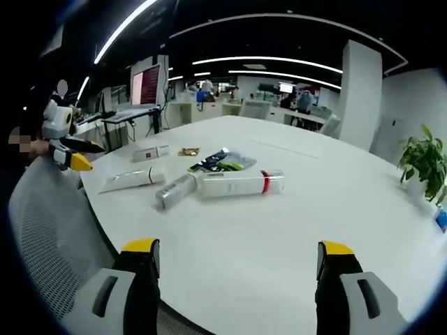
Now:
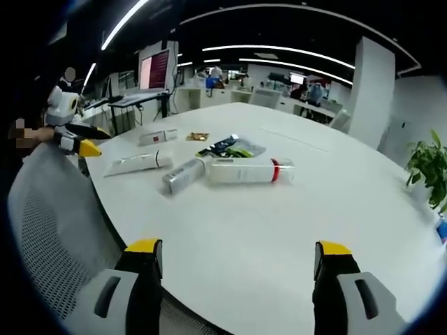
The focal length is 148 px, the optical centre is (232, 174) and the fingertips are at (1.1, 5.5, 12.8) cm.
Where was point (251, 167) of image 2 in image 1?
[241, 180]
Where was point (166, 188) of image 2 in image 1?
[159, 203]
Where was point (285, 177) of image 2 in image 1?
[275, 187]
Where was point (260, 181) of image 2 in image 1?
[251, 193]
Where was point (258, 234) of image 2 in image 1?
[250, 245]
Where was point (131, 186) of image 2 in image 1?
[126, 202]
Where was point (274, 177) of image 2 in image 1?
[264, 188]
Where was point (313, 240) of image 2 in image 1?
[312, 243]
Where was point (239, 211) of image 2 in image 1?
[231, 223]
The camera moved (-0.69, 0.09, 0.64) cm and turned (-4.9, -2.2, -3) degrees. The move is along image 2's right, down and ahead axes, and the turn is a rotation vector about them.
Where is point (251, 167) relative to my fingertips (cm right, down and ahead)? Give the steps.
Same point in image 1: (241, 180)
Lens distortion: small
With the camera's turn undone = (241, 180) rotated by (4.9, 2.2, 3) degrees = (247, 168)
Shift in x = 247 - 251 = -4 px, too small to triangulate
Estimated depth ≈ 26.3 cm
Right of the camera = (x - centre x) * depth / focal length = (251 - 232) * 26.3 / 148 = 3.4 cm
Down from the camera = (y - centre y) * depth / focal length = (167 - 174) * 26.3 / 148 = -1.2 cm
Offset = (right, down, depth) - fingertips = (3.4, -1.2, 26.3) - (1.1, 5.5, 12.8) = (2.3, -6.7, 13.5) cm
Between the fingers? no
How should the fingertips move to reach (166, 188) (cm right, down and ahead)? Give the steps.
Same point in image 1: (159, 203)
Lens distortion: small
With the camera's turn undone = (159, 203) rotated by (4.9, 2.2, 3) degrees = (166, 186)
Shift in y = 186 - 188 = -2 px, too small to triangulate
Estimated depth ≈ 25.4 cm
Right of the camera ≈ -12.1 cm
Down from the camera ≈ 2.5 cm
Offset = (right, down, depth) - fingertips = (-12.1, 2.5, 25.4) - (1.1, 5.5, 12.8) = (-13.2, -3.0, 12.6) cm
Between the fingers? no
